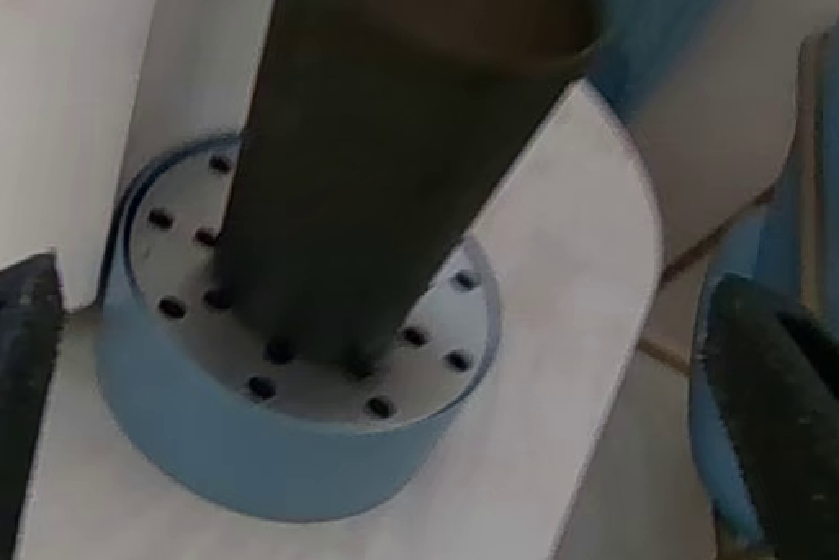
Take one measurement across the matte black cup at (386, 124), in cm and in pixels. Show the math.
Real span ≈ 6.5 cm
Endpoints: (254, 94), (518, 155)
Span in pixels = √((518 - 254)² + (155 - 94)²) = 271 px
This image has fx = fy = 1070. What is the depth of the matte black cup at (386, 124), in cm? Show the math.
Distance = focal length × real span / span in pixels = 1070 × 6.5 / 271 = 25.7 cm
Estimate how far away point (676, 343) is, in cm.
148.1
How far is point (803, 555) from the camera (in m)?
0.103
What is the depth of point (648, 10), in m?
1.158
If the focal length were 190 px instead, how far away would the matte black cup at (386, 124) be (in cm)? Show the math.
Distance = focal length × real span / span in pixels = 190 × 6.5 / 271 = 4.6 cm
